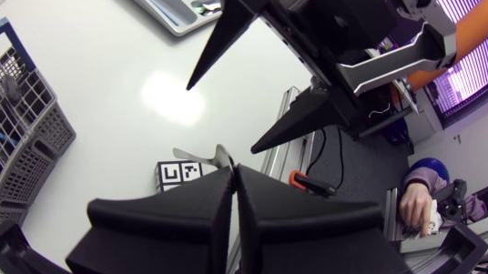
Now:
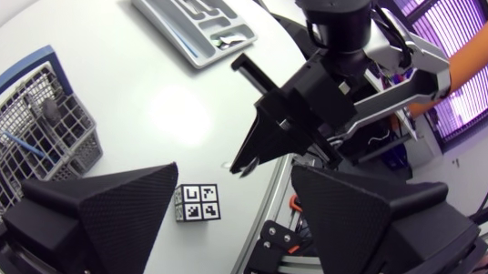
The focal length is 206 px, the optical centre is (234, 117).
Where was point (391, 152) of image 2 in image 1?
[392, 126]
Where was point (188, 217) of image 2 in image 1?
hidden
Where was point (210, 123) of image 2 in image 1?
[194, 93]
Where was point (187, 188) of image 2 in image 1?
[165, 167]
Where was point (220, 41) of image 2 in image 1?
[203, 8]
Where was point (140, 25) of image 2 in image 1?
[117, 0]
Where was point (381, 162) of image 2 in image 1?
[382, 137]
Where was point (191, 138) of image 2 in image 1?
[172, 111]
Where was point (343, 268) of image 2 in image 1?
on the gripper
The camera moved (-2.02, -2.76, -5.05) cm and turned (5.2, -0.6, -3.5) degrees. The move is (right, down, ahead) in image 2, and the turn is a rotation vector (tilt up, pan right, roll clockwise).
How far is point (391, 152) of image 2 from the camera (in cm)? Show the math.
Same point in image 1: (392, 126)
Lens distortion: too large to triangulate
Estimated depth ~ 193.6 cm
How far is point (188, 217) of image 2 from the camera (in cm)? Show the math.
Same point in image 1: hidden, so can't triangulate
Estimated depth ~ 27.6 cm
